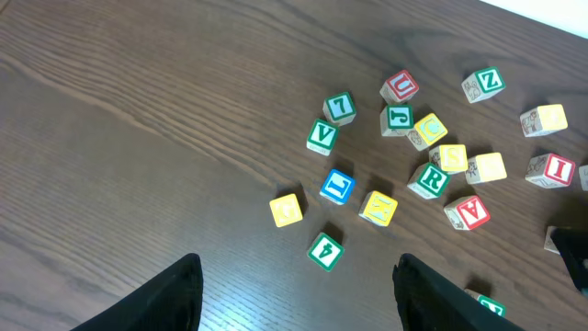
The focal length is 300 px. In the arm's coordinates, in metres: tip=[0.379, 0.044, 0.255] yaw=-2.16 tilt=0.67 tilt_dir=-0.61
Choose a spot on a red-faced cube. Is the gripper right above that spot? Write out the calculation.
Red-faced cube: at (466, 211)
Spot straight below the gripper: (291, 240)
Error right in the image ≈ 0.191 m
Error up in the image ≈ 0.033 m
Image right, in the arm's axes = (cos(yaw), sin(yaw)) = (cos(-2.16), sin(-2.16)) = (-0.556, -0.831)
Image up, in the arm's axes = (-sin(yaw), cos(yaw)) = (0.831, -0.556)
Move = error right × image right + error up × image up = 0.191 × (-0.556, -0.831) + 0.033 × (0.831, -0.556) = (-0.079, -0.177) m
Goal = tip + move = (0.379, 0.044) + (-0.079, -0.177) = (0.300, -0.133) m
Length of the move = √((-0.079)² + (-0.177)²) = 0.194 m
Lined up (within 0.02 m)? 0.194 ≥ 0.02, so no
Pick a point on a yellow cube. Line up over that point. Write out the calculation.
Yellow cube: at (285, 206)
Spot straight below the gripper: (291, 240)
Error right in the image ≈ -0.008 m
Error up in the image ≈ 0.038 m
Image right, in the arm's axes = (cos(yaw), sin(yaw)) = (cos(-2.16), sin(-2.16)) = (-0.556, -0.831)
Image up, in the arm's axes = (-sin(yaw), cos(yaw)) = (0.831, -0.556)
Move = error right × image right + error up × image up = -0.008 × (-0.556, -0.831) + 0.038 × (0.831, -0.556) = (0.036, -0.014) m
Goal = tip + move = (0.379, 0.044) + (0.036, -0.014) = (0.415, 0.030) m
Length of the move = √(0.036² + (-0.014)²) = 0.039 m
Already lined up (within 0.02 m)? 0.039 ≥ 0.02, so no
